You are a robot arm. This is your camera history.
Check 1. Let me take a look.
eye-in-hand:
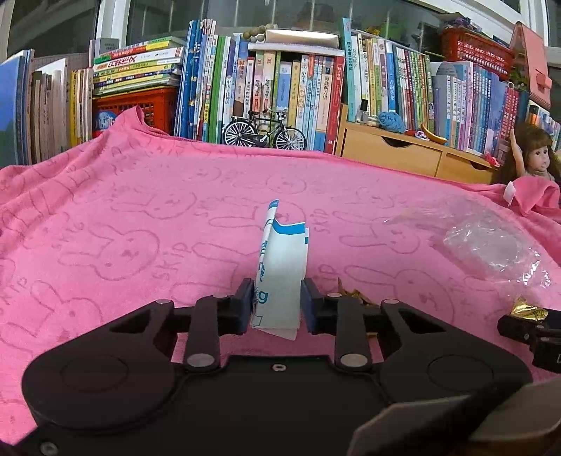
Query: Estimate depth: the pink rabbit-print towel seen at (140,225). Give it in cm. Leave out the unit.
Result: 26.1
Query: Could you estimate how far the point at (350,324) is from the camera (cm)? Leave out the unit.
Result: 7.6
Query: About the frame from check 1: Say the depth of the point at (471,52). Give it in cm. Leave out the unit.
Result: 42.5
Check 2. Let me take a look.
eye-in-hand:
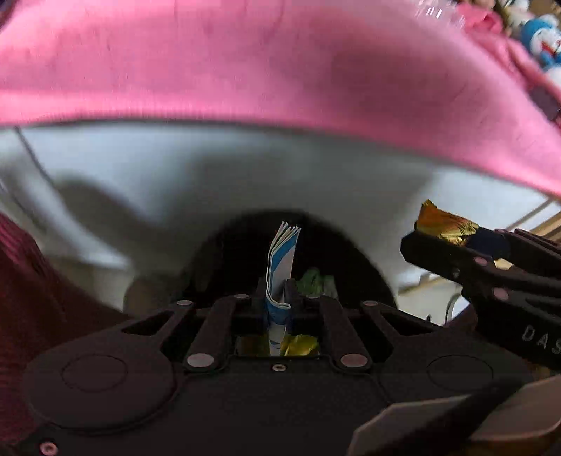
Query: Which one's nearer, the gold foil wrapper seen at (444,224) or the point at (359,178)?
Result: gold foil wrapper seen at (444,224)
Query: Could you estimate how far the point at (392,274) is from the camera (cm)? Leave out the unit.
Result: 63.3
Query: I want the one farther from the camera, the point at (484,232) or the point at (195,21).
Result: point at (484,232)
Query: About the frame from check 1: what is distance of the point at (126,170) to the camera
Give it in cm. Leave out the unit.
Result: 39.6
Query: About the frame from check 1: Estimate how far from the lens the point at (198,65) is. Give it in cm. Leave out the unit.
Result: 47.3
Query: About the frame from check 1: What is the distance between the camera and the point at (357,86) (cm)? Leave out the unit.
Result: 52.1
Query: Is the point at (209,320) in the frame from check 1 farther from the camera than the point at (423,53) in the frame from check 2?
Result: no
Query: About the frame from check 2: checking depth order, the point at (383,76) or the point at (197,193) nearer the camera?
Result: point at (383,76)
